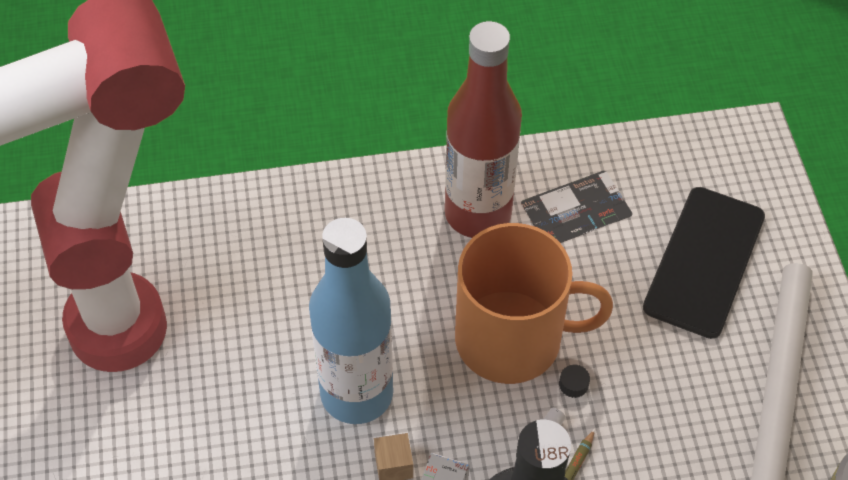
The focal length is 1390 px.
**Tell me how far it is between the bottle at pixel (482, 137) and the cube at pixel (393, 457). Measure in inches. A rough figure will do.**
approximately 10 in

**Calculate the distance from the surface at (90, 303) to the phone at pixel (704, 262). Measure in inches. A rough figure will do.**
approximately 20 in

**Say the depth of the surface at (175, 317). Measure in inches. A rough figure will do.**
approximately 46 in

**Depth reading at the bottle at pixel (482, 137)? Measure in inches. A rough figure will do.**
approximately 43 in

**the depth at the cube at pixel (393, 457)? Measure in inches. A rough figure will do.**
approximately 42 in

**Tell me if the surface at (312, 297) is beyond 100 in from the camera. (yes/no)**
no

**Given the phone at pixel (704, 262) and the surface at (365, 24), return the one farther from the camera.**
the surface at (365, 24)

